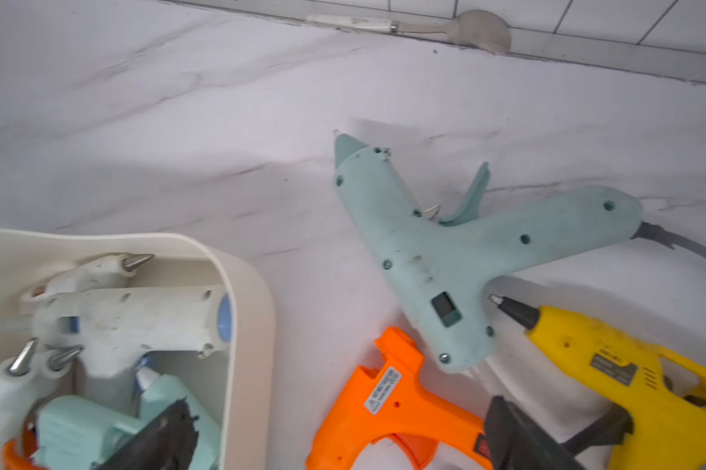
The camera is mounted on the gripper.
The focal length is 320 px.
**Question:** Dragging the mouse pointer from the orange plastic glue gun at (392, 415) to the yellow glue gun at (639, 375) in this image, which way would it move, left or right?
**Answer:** right

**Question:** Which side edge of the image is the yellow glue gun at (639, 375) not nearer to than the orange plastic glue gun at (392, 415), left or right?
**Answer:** left

